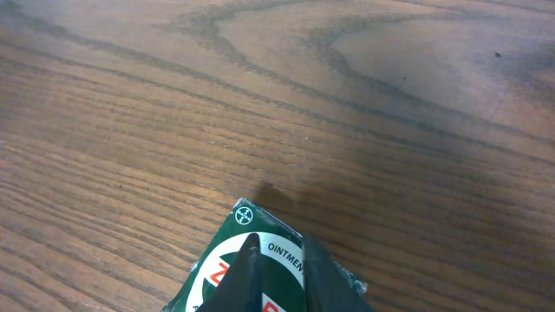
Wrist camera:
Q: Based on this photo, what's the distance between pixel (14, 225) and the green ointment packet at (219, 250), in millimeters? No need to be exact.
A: 136
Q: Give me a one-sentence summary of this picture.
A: A flat item with a green and white printed face sits on a brown wood-grain surface, with a dark gripper at the bottom edge of the frame.
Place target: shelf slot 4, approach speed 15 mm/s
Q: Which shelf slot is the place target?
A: The place target is shelf slot 4.
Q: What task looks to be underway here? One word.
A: Grasping
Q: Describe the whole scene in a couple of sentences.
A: The view looks down at a brown wood-grain surface that is mostly empty. Near the bottom is a flat item with a green and white printed face, partly cut off by the frame, and dark blurry gripper parts overlap it.
